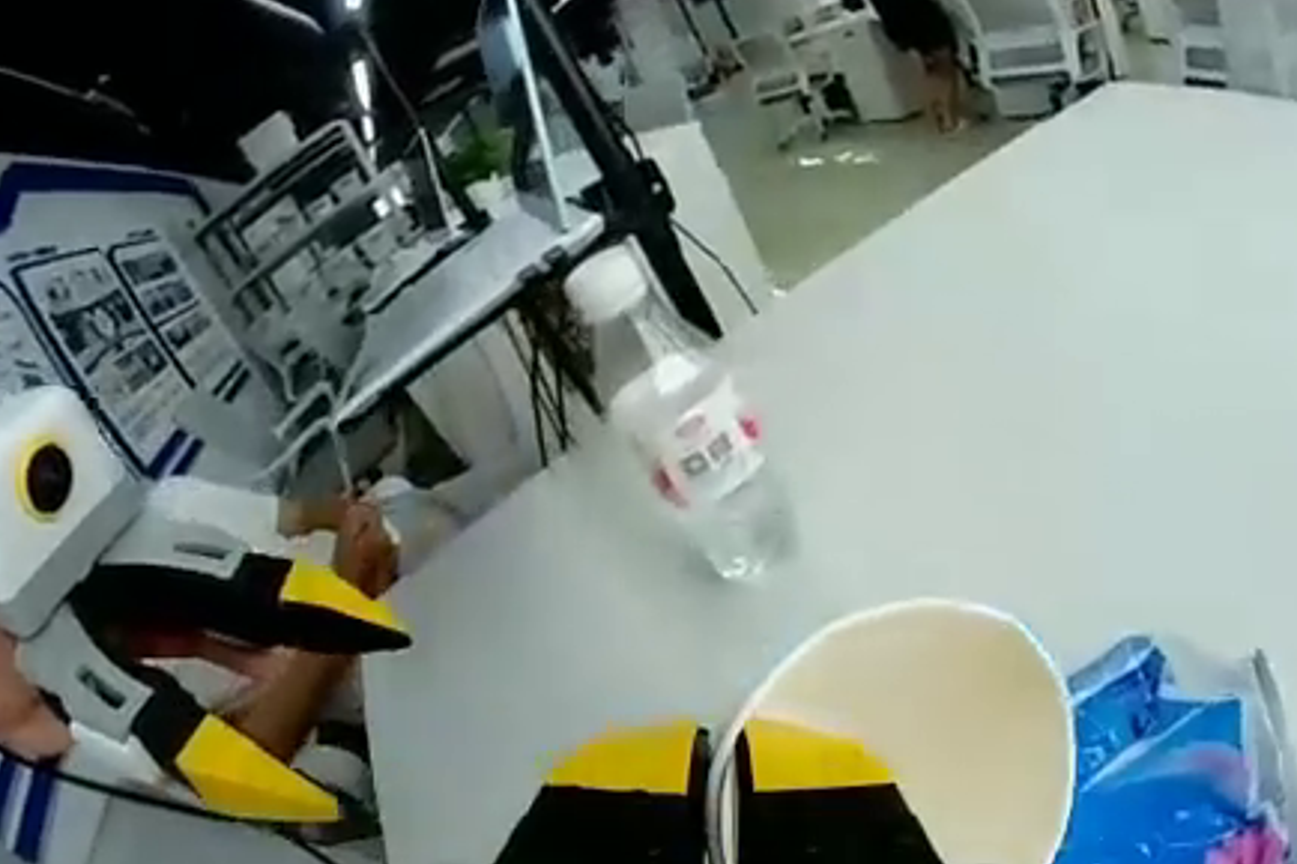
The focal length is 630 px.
Query: Is the bottle located at (676, 405)'s width under 2.4cm?
a. Yes b. No
Result: b.
Query: what depth is the paper cup located at (942, 683) at
a. 20cm b. 11cm
Result: b.
Query: At what distance from the camera does the bottle located at (676, 405) appear?
a. 78cm b. 26cm c. 45cm
Result: b.
Query: The bottle located at (676, 405) and the paper cup located at (942, 683): distance?
a. 17cm b. 37cm c. 8cm d. 78cm
Result: a.
